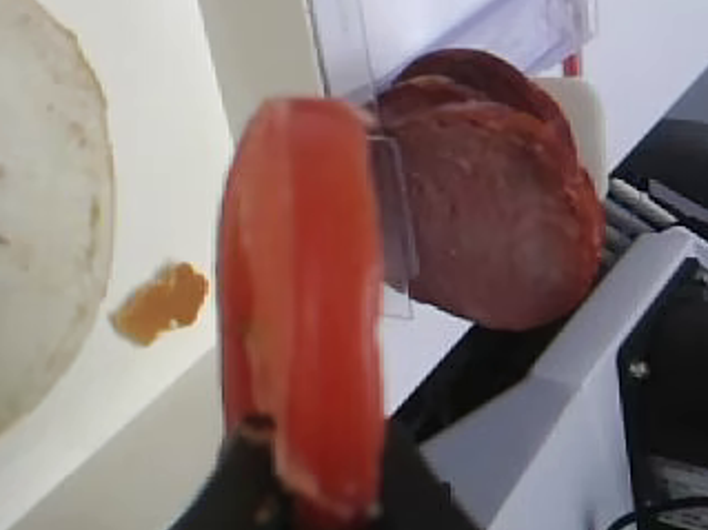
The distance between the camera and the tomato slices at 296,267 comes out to 9cm.
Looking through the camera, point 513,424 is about 42cm away.
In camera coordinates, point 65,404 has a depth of 23cm.
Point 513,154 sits 25cm from the camera.
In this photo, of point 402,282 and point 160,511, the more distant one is point 402,282.
